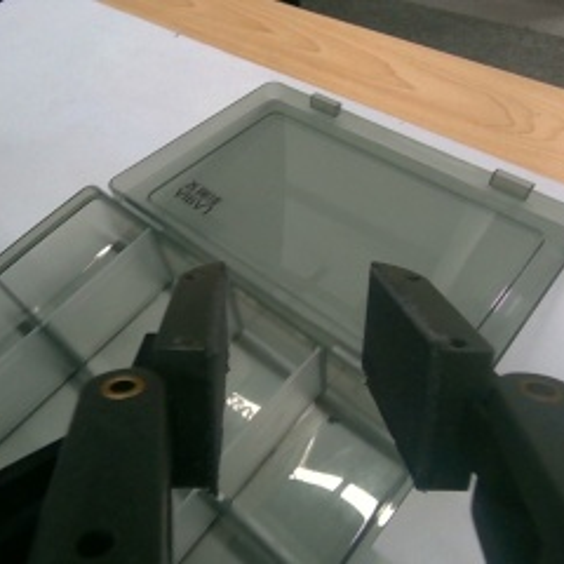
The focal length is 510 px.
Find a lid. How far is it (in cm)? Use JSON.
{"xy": [297, 191], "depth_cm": 28.6}
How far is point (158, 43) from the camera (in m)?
0.394
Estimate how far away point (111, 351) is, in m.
0.247
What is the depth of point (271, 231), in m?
0.273
